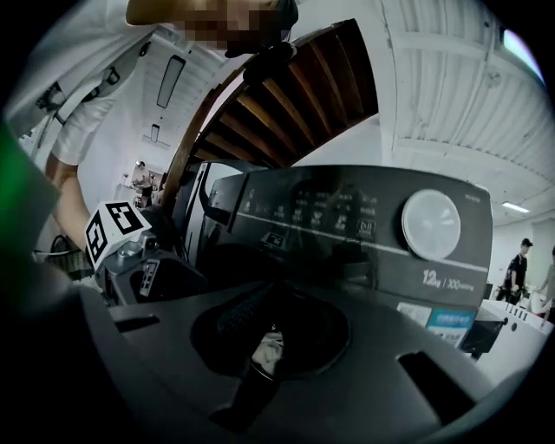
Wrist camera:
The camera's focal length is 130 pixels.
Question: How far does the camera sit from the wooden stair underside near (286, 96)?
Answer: Approximately 1082 mm

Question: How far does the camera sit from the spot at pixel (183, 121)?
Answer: Approximately 2279 mm

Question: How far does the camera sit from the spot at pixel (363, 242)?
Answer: Approximately 113 mm

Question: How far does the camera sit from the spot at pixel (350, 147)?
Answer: Approximately 1463 mm

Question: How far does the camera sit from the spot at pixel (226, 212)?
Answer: Approximately 269 mm

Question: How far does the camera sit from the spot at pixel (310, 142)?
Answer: Approximately 1635 mm

